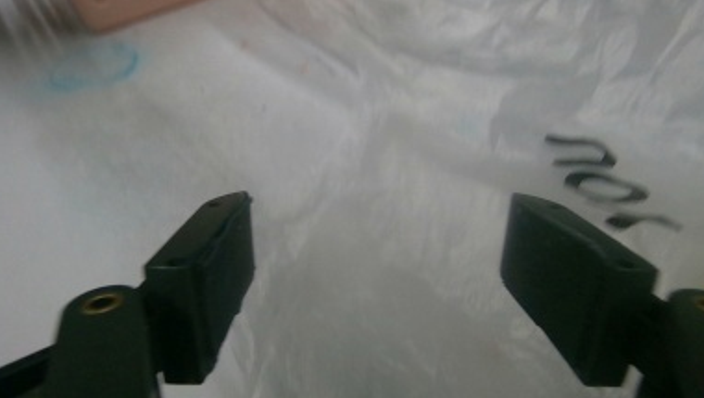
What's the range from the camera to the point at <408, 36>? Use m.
0.243 m

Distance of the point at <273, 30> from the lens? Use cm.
25.0 cm

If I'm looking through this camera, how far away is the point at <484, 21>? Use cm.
24.6 cm

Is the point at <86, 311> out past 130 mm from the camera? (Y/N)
N

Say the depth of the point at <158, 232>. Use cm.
16.2 cm

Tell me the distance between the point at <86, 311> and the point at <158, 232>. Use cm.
10.6 cm

